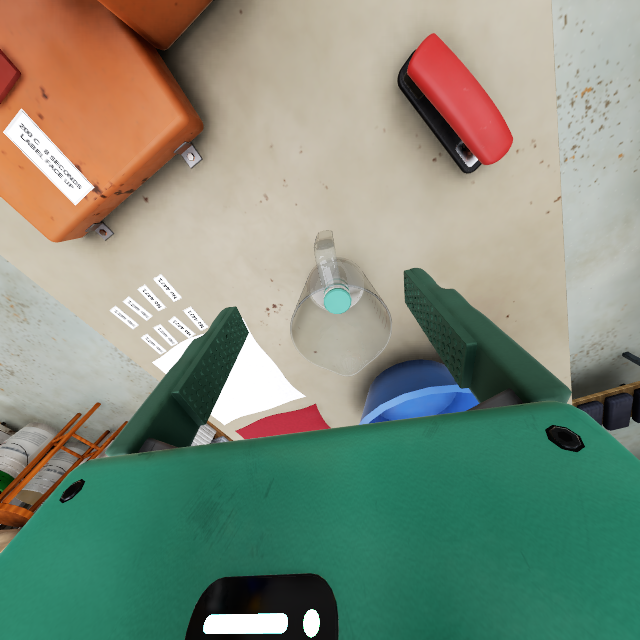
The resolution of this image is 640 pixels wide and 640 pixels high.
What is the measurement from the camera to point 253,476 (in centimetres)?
4.3

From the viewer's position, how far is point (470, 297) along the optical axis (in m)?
0.400

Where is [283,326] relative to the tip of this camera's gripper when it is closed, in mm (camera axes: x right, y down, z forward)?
(-70, 22, 293)

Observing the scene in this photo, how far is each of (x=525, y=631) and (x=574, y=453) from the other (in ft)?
0.078

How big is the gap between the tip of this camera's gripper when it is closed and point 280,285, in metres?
0.264

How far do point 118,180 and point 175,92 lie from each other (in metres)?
0.122

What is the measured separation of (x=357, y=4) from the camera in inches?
9.36

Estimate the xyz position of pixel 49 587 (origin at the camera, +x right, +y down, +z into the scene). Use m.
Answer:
(-0.042, 0.042, 0.036)

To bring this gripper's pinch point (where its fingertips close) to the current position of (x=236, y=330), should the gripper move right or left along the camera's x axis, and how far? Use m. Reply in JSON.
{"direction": "left", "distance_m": 0.052}

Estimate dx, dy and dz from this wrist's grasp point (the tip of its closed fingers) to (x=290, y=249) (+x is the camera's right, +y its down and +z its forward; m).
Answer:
(-0.047, -0.103, 0.219)

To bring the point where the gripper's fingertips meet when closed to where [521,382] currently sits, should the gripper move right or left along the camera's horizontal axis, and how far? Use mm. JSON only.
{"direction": "right", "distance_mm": 52}

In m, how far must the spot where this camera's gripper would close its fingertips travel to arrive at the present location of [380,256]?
0.259

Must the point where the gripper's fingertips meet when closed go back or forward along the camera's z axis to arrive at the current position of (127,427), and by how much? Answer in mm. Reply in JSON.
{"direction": "back", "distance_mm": 68}

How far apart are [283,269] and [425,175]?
0.244 m

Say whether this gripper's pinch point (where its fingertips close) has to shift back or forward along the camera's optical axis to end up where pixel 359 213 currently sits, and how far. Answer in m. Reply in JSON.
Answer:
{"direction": "forward", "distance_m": 0.191}

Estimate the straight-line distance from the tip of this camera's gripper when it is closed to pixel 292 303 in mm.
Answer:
273

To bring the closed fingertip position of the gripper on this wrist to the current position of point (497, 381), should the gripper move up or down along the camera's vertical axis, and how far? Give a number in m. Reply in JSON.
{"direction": "down", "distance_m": 0.028}

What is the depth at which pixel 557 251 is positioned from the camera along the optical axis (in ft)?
1.175

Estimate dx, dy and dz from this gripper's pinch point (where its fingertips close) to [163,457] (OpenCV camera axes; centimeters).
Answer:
(-3.4, 4.0, -9.5)

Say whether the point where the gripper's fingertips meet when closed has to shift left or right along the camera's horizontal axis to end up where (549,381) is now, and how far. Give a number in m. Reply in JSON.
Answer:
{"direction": "right", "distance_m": 0.058}
